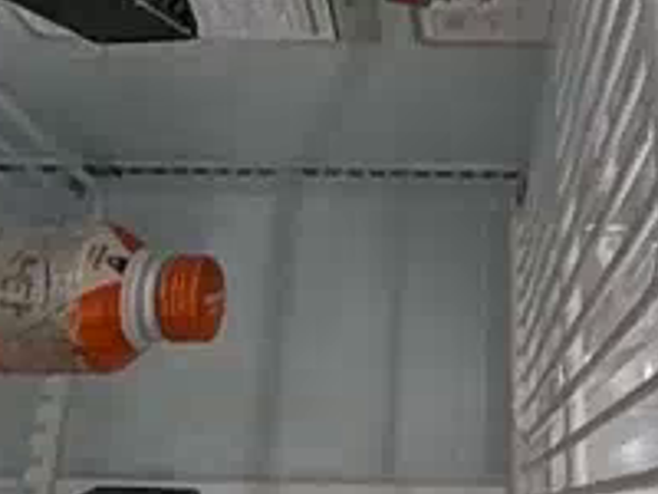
Input: Determine the additional camera distance of the spot at pixel [271, 433] over the orange cap seen at [192, 294].
Output: 14 cm
Input: depth from camera for the spot at pixel [215, 413]
Output: 46 cm
Input: Which sits in front relative to the camera, the spot at pixel [152, 169] or the spot at pixel [383, 87]?
Output: the spot at pixel [383, 87]
